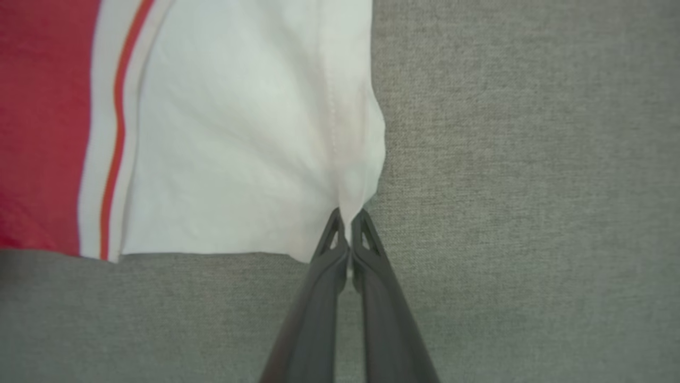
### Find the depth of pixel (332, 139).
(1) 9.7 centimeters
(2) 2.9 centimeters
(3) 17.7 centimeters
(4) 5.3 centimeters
1

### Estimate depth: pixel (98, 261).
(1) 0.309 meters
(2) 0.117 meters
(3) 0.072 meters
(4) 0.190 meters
2

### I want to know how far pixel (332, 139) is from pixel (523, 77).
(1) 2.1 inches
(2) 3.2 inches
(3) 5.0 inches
2

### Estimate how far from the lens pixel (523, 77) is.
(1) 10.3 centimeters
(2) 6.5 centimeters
1

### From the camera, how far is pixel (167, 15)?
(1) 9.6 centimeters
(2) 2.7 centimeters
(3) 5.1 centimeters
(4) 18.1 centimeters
1

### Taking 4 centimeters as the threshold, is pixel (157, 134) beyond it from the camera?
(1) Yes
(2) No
1

